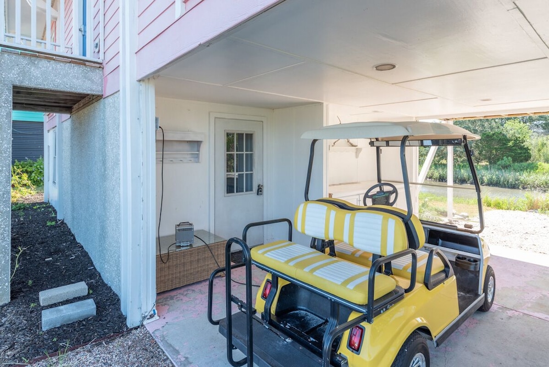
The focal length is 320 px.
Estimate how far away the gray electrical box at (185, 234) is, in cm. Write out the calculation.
Opposite edges: (184, 221), (184, 247)
Real size ≈ 29.1 cm
Apparent size = 247 − 221 = 26 px
Distance from the camera = focal length × real size / apparent size = 320 × 29.1 / 26 = 358.2 cm
